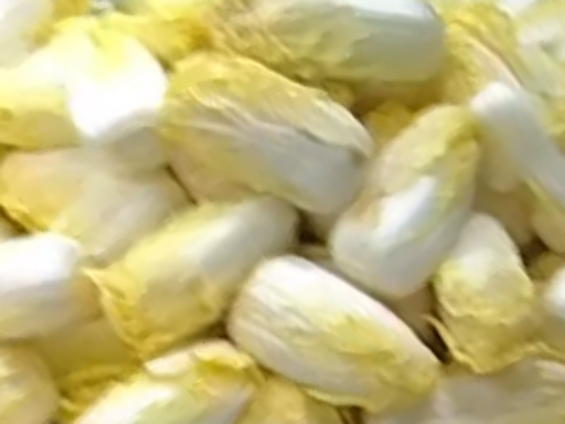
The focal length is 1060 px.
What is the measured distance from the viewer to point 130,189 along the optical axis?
77.0cm

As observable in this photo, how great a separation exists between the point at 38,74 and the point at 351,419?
1.135ft

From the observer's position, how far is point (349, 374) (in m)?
0.678

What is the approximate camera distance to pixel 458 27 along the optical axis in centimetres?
80.6

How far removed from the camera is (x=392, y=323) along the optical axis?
2.265 ft

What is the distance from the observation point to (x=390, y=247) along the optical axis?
2.294 ft

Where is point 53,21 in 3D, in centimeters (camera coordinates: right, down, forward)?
(-21.4, -17.8, 98.1)

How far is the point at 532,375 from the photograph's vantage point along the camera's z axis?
27.91 inches

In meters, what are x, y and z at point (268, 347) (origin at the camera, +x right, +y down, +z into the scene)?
(-0.009, 0.090, 0.706)

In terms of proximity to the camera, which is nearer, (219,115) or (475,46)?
(219,115)

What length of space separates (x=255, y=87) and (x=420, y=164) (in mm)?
123

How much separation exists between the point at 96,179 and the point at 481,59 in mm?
304

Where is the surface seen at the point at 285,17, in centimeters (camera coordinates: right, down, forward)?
(0.2, -13.5, 73.1)

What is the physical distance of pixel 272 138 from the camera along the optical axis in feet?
2.323

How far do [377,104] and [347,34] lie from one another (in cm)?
8.8

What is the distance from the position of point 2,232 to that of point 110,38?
0.183m

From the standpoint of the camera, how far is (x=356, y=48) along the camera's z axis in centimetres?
74.5

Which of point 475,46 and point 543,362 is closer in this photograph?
point 543,362

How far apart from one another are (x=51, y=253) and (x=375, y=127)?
264mm

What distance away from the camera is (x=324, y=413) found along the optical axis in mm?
711
